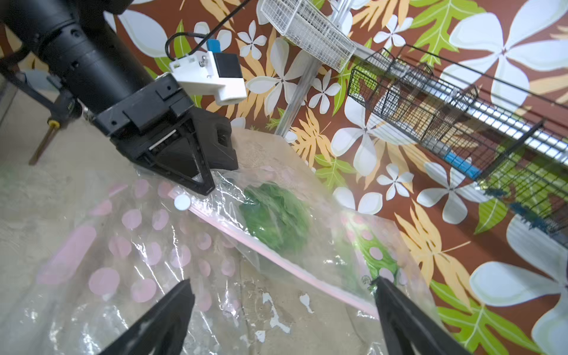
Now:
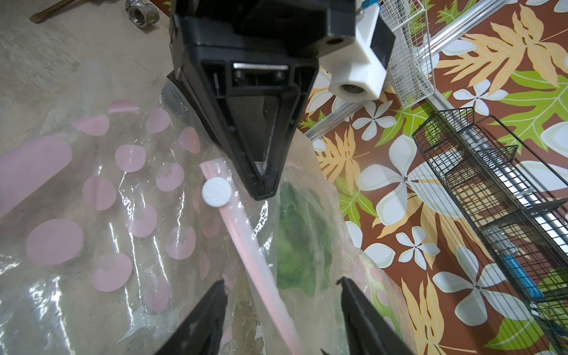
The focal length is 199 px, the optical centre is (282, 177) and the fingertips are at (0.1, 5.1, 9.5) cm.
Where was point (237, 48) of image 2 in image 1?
[145, 141]
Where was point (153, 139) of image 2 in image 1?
[142, 200]
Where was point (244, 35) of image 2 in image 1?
[145, 133]
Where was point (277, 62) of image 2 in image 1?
[168, 132]
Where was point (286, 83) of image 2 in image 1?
[181, 135]
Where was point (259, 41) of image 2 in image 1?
[153, 131]
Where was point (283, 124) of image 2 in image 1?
[195, 151]
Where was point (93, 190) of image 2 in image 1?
[115, 246]
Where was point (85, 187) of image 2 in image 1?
[110, 246]
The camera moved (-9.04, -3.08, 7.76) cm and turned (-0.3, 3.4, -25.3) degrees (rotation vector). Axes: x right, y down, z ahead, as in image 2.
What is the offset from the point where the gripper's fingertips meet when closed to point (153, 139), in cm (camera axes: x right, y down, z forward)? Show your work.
Match in image 1: (142, 200)
Lens distortion: small
Corrected for the turn = (142, 200) rotated by (0.3, -3.4, 25.3) degrees = (128, 132)
Shift in x = 128 - 153 = -25 px
Pixels from centre = 128 - 282 = -154 px
Depth = (focal length * move right - pixels from centre * move ahead) / shift = (199 * (-9.04) - (-154) * 7.76) / (-25) = (-1798.96 - (-1195.04)) / (-25) = -603.92 / (-25) = 24.2 cm
Right of the camera ≈ -15.7 cm
Down from the camera ≈ -4.3 cm
From the fingertips = (right, down, depth) - fingertips = (-15.7, -4.3, 24.2) - (0.1, 5.1, 9.5) = (-15.8, -9.4, 14.7) cm
Would the fingertips close on that exact spot? no
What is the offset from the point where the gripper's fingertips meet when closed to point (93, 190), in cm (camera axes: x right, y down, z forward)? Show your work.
Match in image 1: (115, 246)
Lens distortion: small, but non-square pixels can throw off triangulation
Depth by eye ≈ 17.8 cm
Right of the camera = (x - centre x) * depth / focal length = (93 - 282) * 17.8 / 199 = -16.9 cm
Down from the camera = (y - centre y) * depth / focal length = (190 - 177) * 17.8 / 199 = 1.2 cm
From the fingertips = (right, down, depth) - fingertips = (-16.9, 1.2, 17.8) - (0.1, 5.1, 9.5) = (-17.0, -3.9, 8.3) cm
Would the fingertips close on that exact spot? no
